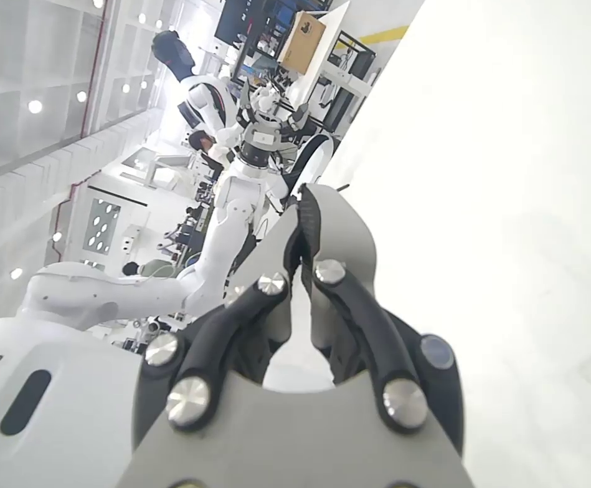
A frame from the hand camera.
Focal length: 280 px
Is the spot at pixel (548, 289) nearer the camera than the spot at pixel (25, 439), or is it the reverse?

The spot at pixel (548, 289) is closest.

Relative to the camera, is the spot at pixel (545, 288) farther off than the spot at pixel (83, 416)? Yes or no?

No

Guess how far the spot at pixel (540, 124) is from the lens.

That's 237 mm.

